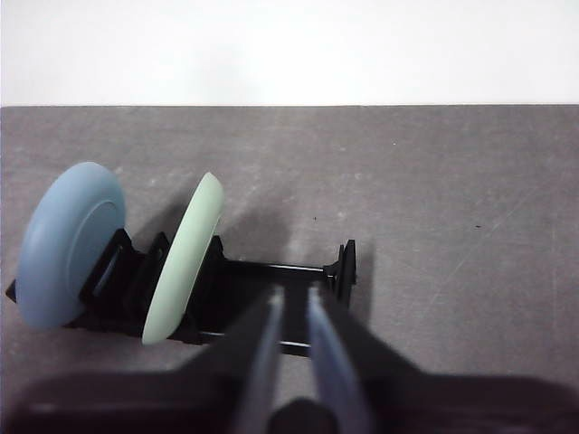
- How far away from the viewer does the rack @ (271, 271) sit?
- 535 mm
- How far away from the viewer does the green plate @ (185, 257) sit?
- 366 mm
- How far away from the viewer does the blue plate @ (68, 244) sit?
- 415 mm
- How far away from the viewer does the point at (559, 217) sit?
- 558 mm
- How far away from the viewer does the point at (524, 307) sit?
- 478 mm
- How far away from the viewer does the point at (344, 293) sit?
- 431 mm
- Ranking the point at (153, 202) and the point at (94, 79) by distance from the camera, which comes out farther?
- the point at (94, 79)
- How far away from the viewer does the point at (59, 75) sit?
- 849 mm
